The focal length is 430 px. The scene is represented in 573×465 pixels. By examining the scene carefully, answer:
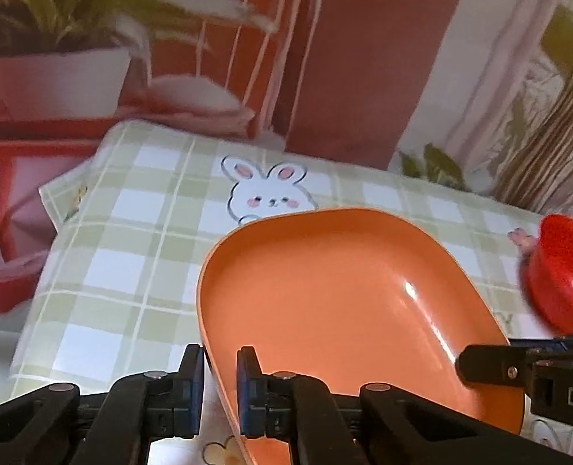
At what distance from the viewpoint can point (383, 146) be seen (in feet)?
1.46

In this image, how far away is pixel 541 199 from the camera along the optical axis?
0.48 m

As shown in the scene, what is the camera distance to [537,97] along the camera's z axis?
0.37 m

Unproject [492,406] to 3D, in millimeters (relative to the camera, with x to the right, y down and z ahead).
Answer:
(103, 81, 180)

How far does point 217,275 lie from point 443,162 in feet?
1.16

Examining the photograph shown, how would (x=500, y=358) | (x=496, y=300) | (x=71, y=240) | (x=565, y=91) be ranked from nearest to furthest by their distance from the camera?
(x=500, y=358) < (x=71, y=240) < (x=496, y=300) < (x=565, y=91)

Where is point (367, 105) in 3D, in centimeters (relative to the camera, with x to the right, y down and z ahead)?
(8.1, -12.3, 40.1)

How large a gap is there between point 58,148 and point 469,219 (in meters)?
0.43

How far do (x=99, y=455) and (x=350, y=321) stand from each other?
0.534 ft

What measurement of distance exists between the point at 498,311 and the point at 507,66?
0.22 metres

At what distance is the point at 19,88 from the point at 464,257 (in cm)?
43.8

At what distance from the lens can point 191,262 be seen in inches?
11.57

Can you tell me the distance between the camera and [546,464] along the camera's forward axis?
0.06 meters

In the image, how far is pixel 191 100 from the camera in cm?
39.0

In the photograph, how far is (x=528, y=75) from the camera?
1.160 ft

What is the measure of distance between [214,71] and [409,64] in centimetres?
17.6

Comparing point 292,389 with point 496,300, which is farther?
point 496,300

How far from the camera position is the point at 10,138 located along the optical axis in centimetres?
38.4

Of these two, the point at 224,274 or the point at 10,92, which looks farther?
the point at 10,92

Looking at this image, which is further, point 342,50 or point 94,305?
point 342,50

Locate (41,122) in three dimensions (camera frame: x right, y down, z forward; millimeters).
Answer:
(-245, -116, 378)

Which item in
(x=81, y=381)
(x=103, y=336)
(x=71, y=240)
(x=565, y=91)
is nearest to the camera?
(x=81, y=381)

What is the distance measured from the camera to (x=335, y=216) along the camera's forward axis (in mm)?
223
